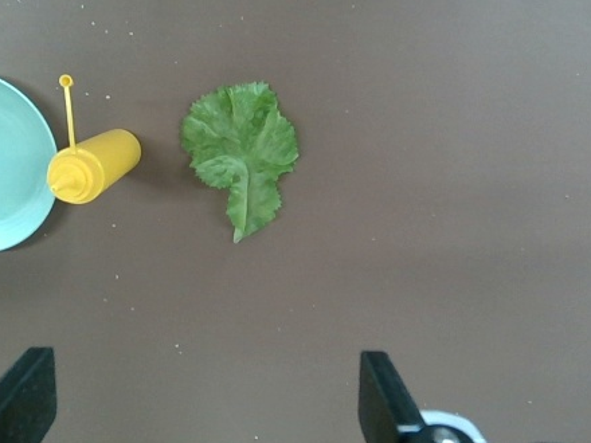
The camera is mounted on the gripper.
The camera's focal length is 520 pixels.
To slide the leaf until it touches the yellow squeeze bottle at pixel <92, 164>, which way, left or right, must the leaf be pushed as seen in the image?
Left.
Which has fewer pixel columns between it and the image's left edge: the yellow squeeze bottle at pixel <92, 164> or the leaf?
The yellow squeeze bottle.
